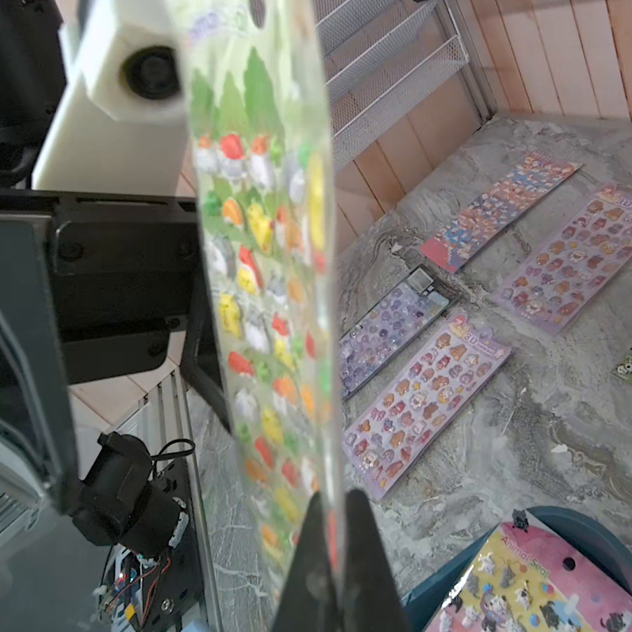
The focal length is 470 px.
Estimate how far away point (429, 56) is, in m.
0.785
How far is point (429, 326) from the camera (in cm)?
57.6
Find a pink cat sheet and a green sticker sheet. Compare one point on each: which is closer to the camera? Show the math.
Pink cat sheet: at (461, 356), depth ≈ 51.7 cm
Green sticker sheet: at (251, 73), depth ≈ 9.4 cm
Depths: 9.4 < 51.7
Closer: green sticker sheet
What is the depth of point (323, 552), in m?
0.075
